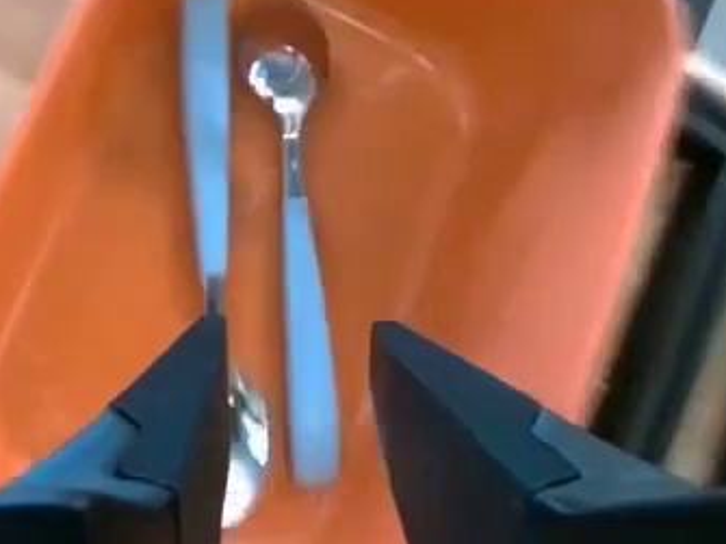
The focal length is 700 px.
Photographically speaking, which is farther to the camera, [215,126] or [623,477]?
[215,126]

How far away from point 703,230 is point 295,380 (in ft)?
0.523

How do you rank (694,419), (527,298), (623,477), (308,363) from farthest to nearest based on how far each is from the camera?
1. (694,419)
2. (308,363)
3. (527,298)
4. (623,477)

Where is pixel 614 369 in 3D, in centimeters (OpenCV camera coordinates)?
(8.5, 3.3, 26.0)

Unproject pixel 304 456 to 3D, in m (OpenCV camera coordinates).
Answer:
(-0.019, 0.056, 0.217)

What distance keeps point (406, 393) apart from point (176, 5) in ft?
0.572

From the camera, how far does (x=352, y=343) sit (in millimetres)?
231

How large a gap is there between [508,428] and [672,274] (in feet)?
0.716

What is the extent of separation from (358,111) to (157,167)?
70 millimetres

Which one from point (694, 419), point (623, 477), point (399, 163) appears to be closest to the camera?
point (623, 477)

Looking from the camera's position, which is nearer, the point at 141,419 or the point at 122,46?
the point at 141,419

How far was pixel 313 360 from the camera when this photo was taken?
21.8cm

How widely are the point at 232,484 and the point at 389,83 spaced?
0.457 feet

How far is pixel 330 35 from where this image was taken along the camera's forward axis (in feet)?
0.762

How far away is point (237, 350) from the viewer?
0.218 meters

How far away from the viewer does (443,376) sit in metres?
0.086

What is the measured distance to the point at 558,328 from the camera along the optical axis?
181 mm

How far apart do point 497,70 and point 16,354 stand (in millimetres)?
172

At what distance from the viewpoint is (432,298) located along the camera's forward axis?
229mm

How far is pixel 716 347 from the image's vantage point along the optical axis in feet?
0.922

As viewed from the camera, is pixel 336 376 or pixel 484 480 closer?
pixel 484 480

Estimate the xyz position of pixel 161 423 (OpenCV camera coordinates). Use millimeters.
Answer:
(-20, 15, 68)

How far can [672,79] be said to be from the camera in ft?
0.608
